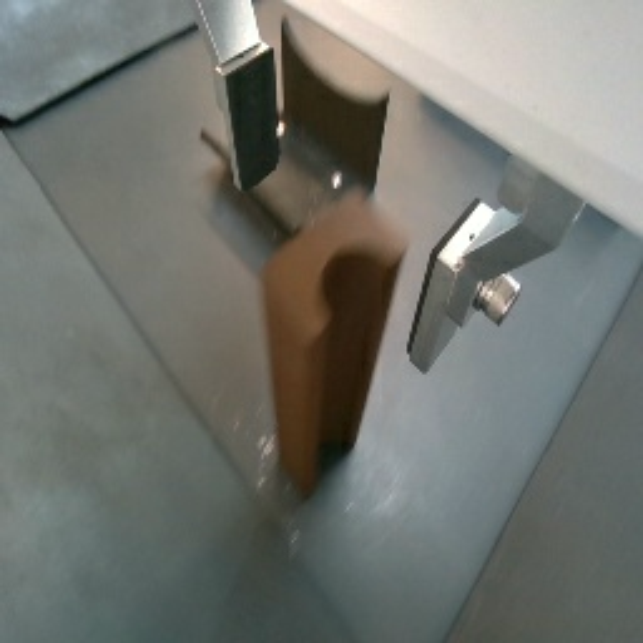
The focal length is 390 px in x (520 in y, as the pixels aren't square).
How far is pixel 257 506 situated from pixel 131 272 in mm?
181

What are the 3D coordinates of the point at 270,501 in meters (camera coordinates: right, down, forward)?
(-0.028, 0.086, 0.250)

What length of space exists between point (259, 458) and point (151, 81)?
347 millimetres

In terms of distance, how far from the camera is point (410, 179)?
0.38m

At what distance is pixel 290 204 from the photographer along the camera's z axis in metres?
0.35

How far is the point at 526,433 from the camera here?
0.27 metres

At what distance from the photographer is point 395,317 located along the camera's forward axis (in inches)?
12.21

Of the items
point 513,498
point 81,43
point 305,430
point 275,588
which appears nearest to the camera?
point 305,430

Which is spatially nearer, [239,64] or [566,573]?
[239,64]

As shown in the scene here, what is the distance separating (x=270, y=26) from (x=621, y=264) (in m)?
0.42

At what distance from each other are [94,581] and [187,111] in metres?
0.35

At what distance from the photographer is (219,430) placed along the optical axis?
26.8 centimetres

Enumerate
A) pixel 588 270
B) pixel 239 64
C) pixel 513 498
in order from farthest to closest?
pixel 588 270
pixel 513 498
pixel 239 64

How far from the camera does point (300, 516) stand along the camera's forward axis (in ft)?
0.81

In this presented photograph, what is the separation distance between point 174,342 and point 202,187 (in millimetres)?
126

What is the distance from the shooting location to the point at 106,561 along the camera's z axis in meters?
0.17

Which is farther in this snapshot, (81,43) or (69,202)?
(81,43)

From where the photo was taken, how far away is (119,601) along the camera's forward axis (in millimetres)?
160

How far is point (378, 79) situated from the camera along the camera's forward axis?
439mm

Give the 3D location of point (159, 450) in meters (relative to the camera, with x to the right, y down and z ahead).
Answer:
(-0.089, 0.056, 0.224)

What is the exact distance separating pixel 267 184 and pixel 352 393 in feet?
0.64

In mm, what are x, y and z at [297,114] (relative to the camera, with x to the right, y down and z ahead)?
(-17, -155, 389)

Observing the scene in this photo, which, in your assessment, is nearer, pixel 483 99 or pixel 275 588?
pixel 483 99
